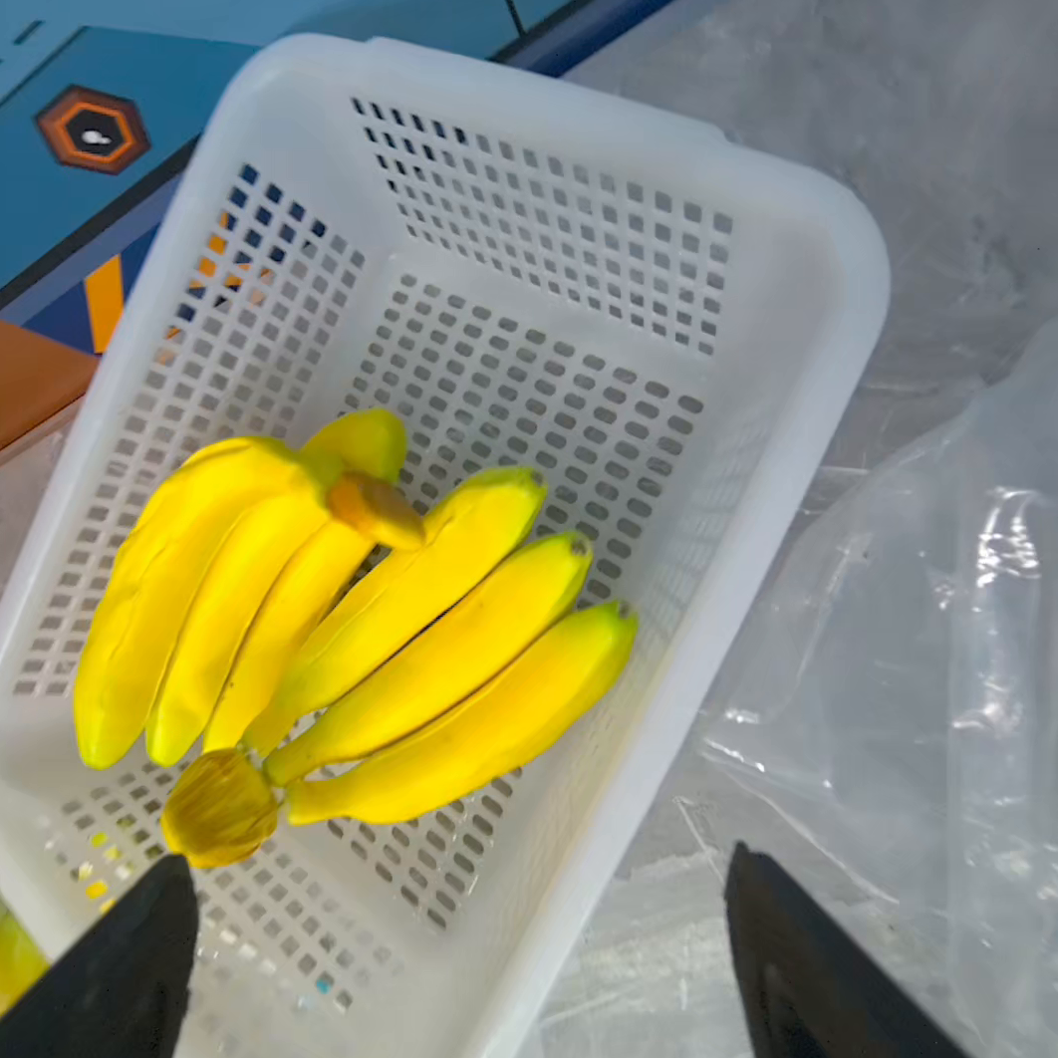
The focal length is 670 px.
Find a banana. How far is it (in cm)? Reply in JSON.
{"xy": [500, 617], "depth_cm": 25.2}
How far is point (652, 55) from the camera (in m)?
0.32
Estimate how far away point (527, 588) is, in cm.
25.0
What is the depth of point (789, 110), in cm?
29.6
